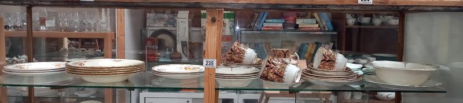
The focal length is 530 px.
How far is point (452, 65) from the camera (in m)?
1.801
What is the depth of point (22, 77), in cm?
176.3
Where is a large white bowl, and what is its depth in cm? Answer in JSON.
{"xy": [403, 72], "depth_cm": 167.9}
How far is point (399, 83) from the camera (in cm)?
170.3
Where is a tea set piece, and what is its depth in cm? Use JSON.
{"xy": [236, 76], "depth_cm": 169.3}
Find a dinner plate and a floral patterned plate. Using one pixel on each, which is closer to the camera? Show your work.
Dinner plate: pixel (105, 69), depth ≈ 167.6 cm
Floral patterned plate: pixel (105, 63), depth ≈ 187.8 cm
Comparison: 167.6 < 187.8
Closer: dinner plate
